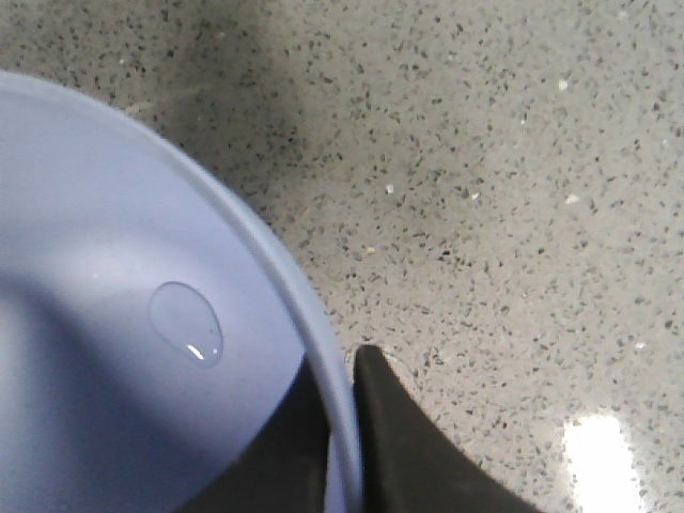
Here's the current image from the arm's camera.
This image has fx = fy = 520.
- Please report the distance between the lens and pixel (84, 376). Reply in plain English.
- The range from the camera to pixel (84, 376) is 152 millimetres.
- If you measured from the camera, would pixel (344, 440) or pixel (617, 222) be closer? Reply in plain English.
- Looking at pixel (344, 440) and pixel (617, 222), what sits nearer the lens is pixel (344, 440).
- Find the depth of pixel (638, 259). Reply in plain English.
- The distance between the lens and pixel (638, 259) is 188 millimetres.
